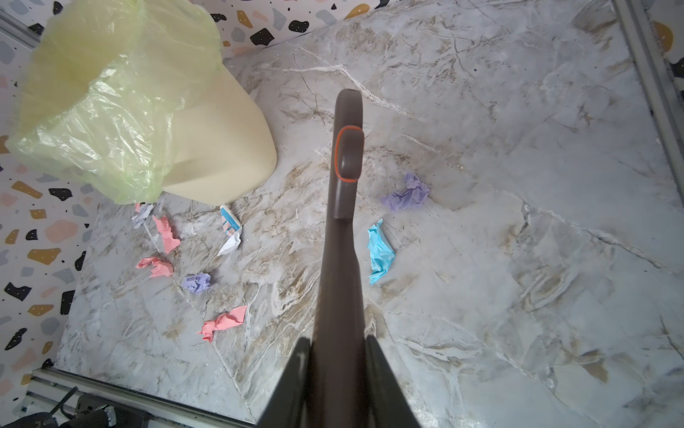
Prompt: What's the length of the vector from the small pale scrap at column 143, row 215 to point column 552, row 147?
Options: 79.1 cm | 157.6 cm
Response: 79.1 cm

Prompt: The small pale scrap at column 143, row 215 vs point column 352, row 161, which is nearer the lens?
Options: point column 352, row 161 | the small pale scrap at column 143, row 215
Response: point column 352, row 161

Prompt: Measured from the camera, is point column 552, row 147 farther than point column 152, row 105?
Options: Yes | No
Response: Yes

Prompt: Guess how far point column 499, row 302 is from the lens.
Options: 14.2 cm | 63.2 cm | 30.0 cm
Response: 30.0 cm

Prompt: Could you estimate how far point column 187, row 37 is from the camera?
Options: 2.6 cm | 5.7 cm | 12.5 cm | 27.3 cm
Response: 27.3 cm

Prompt: Tell me if point column 190, row 175 is nearer to the camera than 20 cm.
Options: Yes | No
Response: No

Prompt: Say the depth of point column 94, row 68.
Options: 70.8 cm | 139.6 cm | 35.9 cm
Response: 35.9 cm

